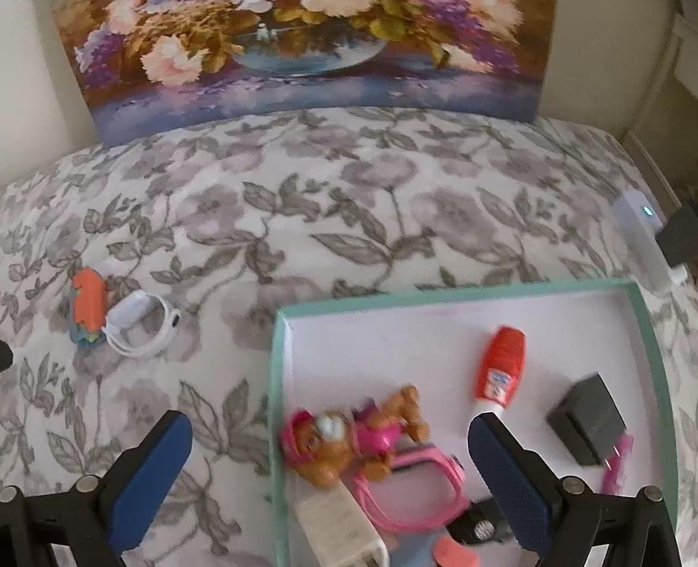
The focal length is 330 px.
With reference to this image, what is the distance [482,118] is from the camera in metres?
0.349

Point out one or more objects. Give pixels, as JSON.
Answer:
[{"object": "teal box", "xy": [650, 344]}]

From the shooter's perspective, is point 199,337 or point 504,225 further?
point 504,225

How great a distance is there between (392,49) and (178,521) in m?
0.465

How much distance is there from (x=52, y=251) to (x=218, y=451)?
12.51 inches

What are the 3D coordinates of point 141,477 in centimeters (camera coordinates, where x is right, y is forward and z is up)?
(-5.3, 6.3, -4.9)

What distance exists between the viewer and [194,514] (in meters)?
0.159

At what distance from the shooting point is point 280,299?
23.3cm

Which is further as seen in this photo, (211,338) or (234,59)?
(234,59)

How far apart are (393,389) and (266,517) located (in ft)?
0.377

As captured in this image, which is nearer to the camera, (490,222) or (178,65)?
(490,222)

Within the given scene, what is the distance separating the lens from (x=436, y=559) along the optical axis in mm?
118

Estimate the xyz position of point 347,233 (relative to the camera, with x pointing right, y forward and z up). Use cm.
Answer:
(-0.1, 26.1, 4.0)

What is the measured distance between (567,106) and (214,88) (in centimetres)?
50.1

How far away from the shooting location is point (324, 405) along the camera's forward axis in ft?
0.641

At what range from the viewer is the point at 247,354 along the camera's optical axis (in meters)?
0.214

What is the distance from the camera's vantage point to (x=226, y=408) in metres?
0.196

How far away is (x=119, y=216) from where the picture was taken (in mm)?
287
